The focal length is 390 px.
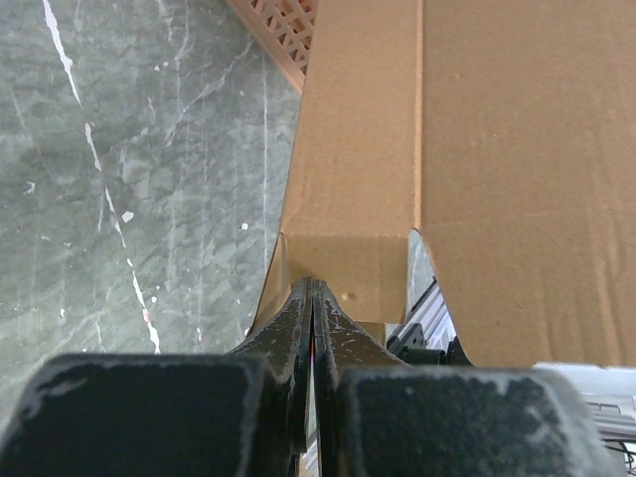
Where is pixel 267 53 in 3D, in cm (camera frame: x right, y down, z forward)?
(-5.3, -20.2, 41.6)

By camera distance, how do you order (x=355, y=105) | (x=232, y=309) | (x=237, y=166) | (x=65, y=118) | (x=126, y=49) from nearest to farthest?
(x=355, y=105) < (x=65, y=118) < (x=126, y=49) < (x=232, y=309) < (x=237, y=166)

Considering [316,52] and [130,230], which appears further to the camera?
[130,230]

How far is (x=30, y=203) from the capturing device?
21.6 cm

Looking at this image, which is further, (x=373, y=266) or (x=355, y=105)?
(x=355, y=105)

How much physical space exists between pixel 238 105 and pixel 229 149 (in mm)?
50

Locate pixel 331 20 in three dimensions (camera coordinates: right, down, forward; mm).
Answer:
(7, -108, 188)

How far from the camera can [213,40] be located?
13.87 inches

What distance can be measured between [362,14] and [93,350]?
0.241 m

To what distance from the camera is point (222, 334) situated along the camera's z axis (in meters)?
0.318

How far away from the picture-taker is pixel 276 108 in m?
0.420

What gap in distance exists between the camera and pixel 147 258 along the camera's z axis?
0.892ft

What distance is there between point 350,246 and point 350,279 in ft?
0.040

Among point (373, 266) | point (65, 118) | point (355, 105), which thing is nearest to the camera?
point (373, 266)

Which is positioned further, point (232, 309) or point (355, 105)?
point (232, 309)

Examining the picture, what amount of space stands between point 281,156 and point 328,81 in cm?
24.8

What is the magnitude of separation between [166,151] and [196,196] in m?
0.041

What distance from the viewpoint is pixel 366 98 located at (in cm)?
16.5

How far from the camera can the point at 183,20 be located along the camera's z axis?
1.067 feet

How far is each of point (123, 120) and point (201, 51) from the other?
0.112 meters

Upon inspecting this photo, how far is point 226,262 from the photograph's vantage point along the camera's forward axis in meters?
0.332

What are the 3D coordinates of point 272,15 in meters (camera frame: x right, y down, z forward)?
(-0.043, -0.221, 0.378)

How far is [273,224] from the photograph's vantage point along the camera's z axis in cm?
39.0
